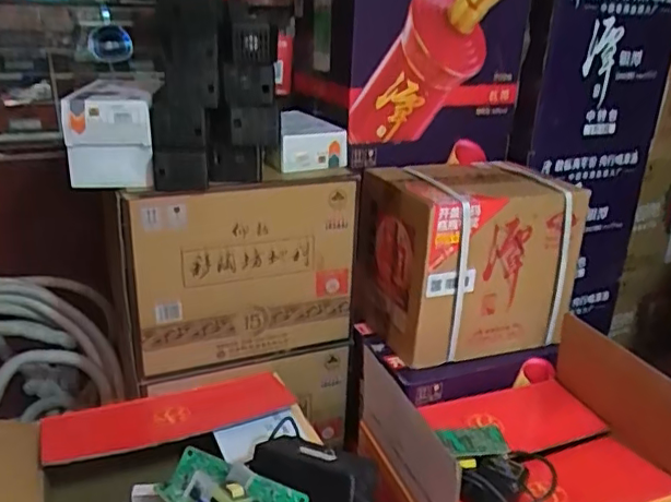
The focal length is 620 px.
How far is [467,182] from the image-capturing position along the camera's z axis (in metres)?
1.108

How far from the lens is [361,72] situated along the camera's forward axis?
1.090 meters

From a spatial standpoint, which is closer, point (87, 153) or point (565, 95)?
point (87, 153)

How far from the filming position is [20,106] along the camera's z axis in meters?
1.276

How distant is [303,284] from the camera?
1.084 metres

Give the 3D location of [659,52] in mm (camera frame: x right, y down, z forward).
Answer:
(610, -373, 1174)

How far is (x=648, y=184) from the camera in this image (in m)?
1.442

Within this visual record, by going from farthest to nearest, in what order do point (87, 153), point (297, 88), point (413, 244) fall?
1. point (297, 88)
2. point (413, 244)
3. point (87, 153)

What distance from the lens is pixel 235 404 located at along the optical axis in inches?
40.45

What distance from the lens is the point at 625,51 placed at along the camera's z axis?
115.6 cm

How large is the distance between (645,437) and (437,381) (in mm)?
309

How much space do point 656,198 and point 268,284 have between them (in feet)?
3.220

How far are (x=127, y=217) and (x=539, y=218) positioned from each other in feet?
2.098

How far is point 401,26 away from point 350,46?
0.102 meters

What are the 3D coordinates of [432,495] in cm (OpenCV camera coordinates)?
(12.0, 30.5, 77.7)

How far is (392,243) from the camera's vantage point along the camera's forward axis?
103.9cm

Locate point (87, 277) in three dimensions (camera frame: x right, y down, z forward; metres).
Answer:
(-0.552, 0.060, 1.393)

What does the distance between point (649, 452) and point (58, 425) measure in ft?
2.833

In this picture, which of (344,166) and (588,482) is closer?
(588,482)

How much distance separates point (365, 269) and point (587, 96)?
1.756 feet

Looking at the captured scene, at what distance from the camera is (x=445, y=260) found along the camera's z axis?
0.971m

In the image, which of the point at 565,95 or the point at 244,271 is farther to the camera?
the point at 565,95

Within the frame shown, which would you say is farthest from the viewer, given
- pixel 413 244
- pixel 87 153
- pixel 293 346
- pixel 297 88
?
pixel 297 88
